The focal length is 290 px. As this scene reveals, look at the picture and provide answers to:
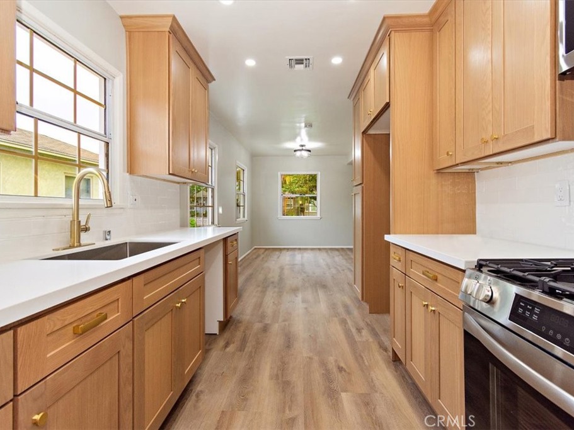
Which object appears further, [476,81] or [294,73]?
[294,73]

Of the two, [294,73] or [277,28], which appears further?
[294,73]

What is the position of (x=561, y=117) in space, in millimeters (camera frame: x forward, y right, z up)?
(1124, 1062, 379)

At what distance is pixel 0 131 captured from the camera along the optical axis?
39.2 inches

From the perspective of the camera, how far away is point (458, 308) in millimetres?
1253

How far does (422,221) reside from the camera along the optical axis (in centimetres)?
216

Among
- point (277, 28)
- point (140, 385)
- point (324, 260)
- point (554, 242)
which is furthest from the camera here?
point (324, 260)

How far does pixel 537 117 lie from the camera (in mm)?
1189

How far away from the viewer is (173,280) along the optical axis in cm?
151

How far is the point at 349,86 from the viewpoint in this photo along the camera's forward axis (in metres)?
3.53

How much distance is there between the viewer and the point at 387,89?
7.37ft

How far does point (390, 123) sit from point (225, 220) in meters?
3.77

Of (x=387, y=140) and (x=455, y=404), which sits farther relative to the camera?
(x=387, y=140)

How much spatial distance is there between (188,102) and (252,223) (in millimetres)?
5591

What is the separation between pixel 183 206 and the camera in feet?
11.6

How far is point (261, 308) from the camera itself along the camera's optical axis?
3.30 metres

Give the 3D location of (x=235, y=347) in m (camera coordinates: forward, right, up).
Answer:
(2.41, -0.42, -1.10)

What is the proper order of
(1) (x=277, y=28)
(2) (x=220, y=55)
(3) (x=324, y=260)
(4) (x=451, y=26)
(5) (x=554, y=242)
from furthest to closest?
(3) (x=324, y=260), (2) (x=220, y=55), (1) (x=277, y=28), (4) (x=451, y=26), (5) (x=554, y=242)

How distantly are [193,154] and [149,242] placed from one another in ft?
3.69

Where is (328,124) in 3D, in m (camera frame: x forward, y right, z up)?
(5.16, 0.74, 1.60)

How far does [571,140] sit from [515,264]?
54 centimetres

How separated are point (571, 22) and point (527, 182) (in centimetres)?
87

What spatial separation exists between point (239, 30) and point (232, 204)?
3.74m
